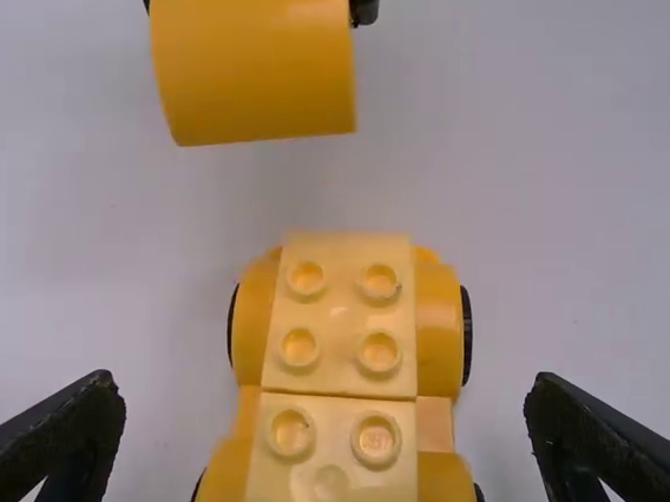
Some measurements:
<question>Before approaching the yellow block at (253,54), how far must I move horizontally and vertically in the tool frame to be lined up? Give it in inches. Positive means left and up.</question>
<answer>(+0.4, +2.6)</answer>
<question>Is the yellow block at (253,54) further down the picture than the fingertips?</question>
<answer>no</answer>
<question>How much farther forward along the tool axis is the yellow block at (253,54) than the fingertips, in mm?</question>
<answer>8</answer>
